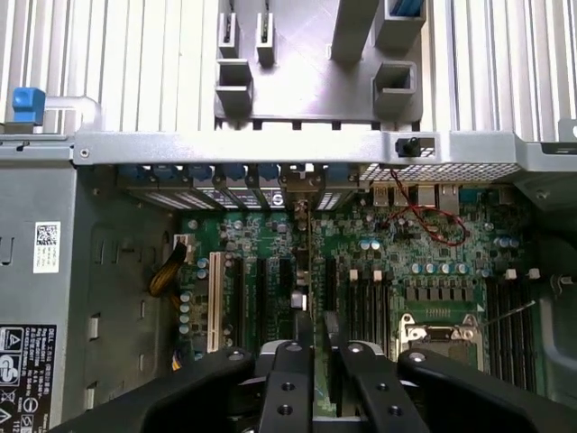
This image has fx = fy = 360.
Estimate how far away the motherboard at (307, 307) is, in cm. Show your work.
Physical size: about 30.9 cm
Edges: (179, 318), (529, 289)
Apparent size = sqrt((529 - 179)^2 + (318 - 289)^2) = 351 px
Depth = focal length * physical size / apparent size = 360 * 30.9 / 351 = 31.7 cm
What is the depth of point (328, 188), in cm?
21.8
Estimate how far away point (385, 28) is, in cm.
33.0
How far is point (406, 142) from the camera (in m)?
0.176
